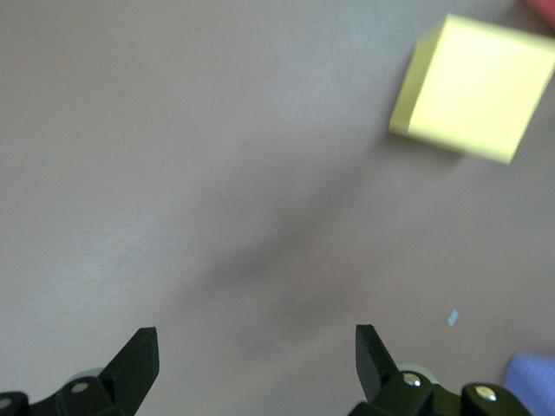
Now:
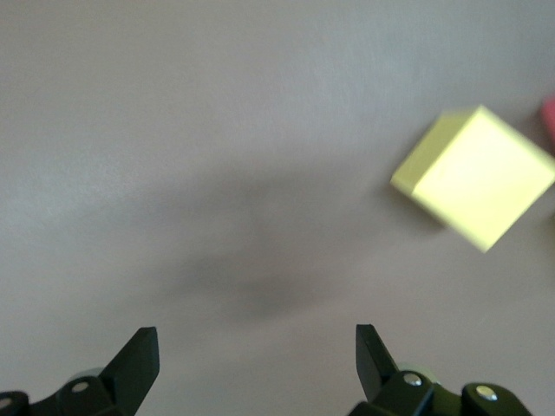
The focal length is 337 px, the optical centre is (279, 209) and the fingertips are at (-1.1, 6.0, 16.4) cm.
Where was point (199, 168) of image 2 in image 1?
[201, 183]
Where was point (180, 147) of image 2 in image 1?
[178, 170]
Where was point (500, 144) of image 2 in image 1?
[481, 45]
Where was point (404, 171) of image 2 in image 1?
[397, 112]
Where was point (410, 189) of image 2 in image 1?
[406, 127]
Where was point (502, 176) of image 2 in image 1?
[496, 77]
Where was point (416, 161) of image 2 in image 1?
[405, 98]
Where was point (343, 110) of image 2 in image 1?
[317, 77]
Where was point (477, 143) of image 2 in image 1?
[457, 53]
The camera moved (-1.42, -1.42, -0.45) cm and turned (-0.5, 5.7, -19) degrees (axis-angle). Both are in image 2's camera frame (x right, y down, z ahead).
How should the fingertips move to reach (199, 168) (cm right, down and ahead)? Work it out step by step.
Match in image 1: (201, 183)
Lens distortion: small
Without the rotation = (201, 183) rotated by (0.5, -5.7, 19) degrees = (179, 149)
Parallax in x = 179 − 199 = -20 px
Pixels from centre = 179 − 279 = -100 px
Depth = (focal length × move right − pixels from centre × move ahead) ÷ parallax = (337 × (-1.42) − (-100) × (-0.45)) ÷ (-20) = (-478.54 − 45) ÷ (-20) = -523.54 ÷ (-20) = 26.2 cm
Right of the camera = (x − centre x) × depth ÷ focal length = (199 − 279) × 26.2 ÷ 337 = -6.2 cm
Down from the camera = (y − centre y) × depth ÷ focal length = (168 − 209) × 26.2 ÷ 337 = -3.2 cm
From the fingertips = (right, down, depth) − fingertips = (-6.2, -3.2, 26.2) − (-1.1, 6.0, 16.4) = (-5.1, -9.2, 9.8) cm
Between the fingers? no
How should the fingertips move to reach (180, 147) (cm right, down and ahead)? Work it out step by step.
Match in image 1: (178, 170)
Lens distortion: small
Without the rotation = (178, 170) rotated by (0.5, -5.7, 19) degrees = (160, 128)
Parallax in x = 160 − 180 = -20 px
Pixels from centre = 160 − 279 = -119 px
Depth = (focal length × move right − pixels from centre × move ahead) ÷ parallax = (337 × (-1.42) − (-119) × (-0.45)) ÷ (-20) = (-478.54 − 53.55) ÷ (-20) = -532.09 ÷ (-20) = 26.6 cm
Right of the camera = (x − centre x) × depth ÷ focal length = (180 − 279) × 26.6 ÷ 337 = -7.8 cm
Down from the camera = (y − centre y) × depth ÷ focal length = (147 − 209) × 26.6 ÷ 337 = -4.9 cm
From the fingertips = (right, down, depth) − fingertips = (-7.8, -4.9, 26.6) − (-1.1, 6.0, 16.4) = (-6.7, -10.9, 10.2) cm
Between the fingers? no
